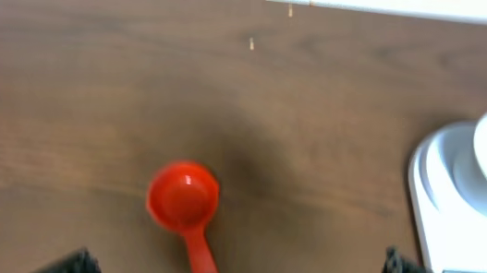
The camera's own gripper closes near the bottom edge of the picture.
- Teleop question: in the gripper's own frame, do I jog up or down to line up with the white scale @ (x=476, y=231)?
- The gripper should go down.
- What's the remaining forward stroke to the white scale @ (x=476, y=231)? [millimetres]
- 154 millimetres ahead.
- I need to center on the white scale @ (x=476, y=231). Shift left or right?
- Should be right.
